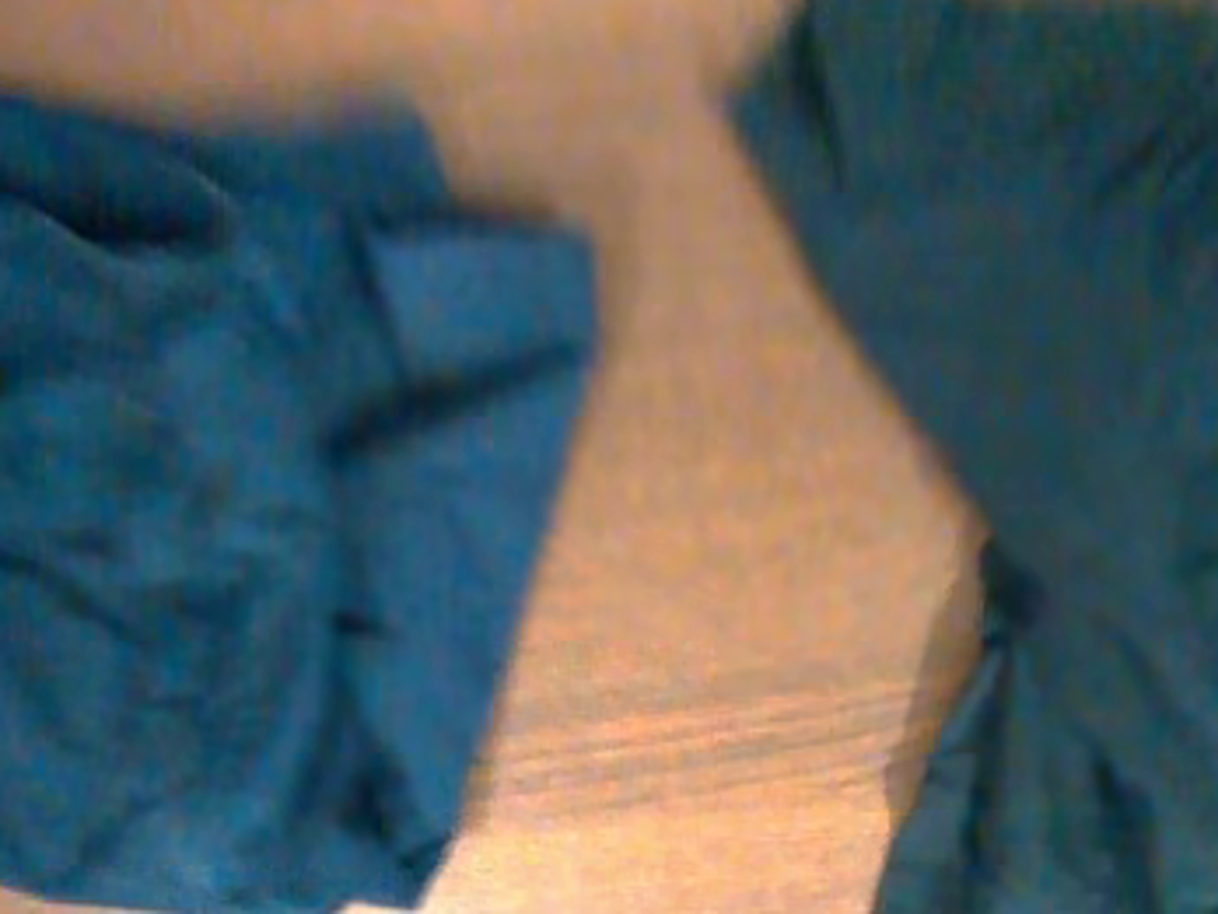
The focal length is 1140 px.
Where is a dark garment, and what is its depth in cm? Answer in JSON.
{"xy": [138, 383], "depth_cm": 34.9}
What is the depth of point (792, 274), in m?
0.40
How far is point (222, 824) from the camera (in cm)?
36.3
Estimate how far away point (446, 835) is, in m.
0.40
